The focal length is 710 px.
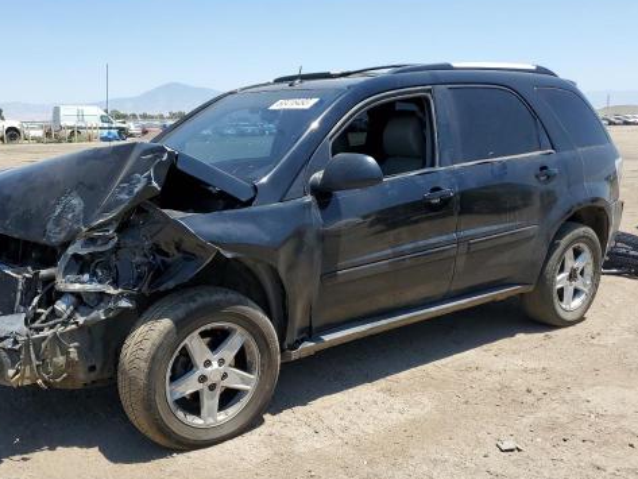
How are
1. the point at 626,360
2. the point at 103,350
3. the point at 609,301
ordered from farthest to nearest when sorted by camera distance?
the point at 609,301, the point at 626,360, the point at 103,350

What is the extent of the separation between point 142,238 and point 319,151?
1145mm

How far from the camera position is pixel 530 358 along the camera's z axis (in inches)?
198

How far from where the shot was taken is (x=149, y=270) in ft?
11.3

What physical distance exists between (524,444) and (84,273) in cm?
240

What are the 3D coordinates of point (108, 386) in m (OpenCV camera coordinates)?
(-1.32, 0.92, 4.37)

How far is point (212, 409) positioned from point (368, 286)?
119 cm

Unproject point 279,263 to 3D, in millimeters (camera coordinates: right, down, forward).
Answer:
(-207, 128, 3742)

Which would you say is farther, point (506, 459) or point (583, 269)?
point (583, 269)

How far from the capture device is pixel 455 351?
514 cm

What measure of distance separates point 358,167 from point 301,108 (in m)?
0.69

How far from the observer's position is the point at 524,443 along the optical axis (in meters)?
3.76

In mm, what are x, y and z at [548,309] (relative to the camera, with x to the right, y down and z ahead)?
(1743, 536, 5514)

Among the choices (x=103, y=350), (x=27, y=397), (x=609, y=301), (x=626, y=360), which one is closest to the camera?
(x=103, y=350)

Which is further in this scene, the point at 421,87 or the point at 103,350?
the point at 421,87

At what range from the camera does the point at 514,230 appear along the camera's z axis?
503 centimetres

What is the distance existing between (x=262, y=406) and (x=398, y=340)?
1.77 meters

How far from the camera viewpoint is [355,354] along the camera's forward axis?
197 inches

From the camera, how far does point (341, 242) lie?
13.2 ft

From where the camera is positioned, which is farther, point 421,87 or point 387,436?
point 421,87

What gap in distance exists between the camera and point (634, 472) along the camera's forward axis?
3.47 meters

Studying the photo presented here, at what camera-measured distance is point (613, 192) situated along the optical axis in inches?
233

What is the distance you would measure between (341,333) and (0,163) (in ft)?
67.9
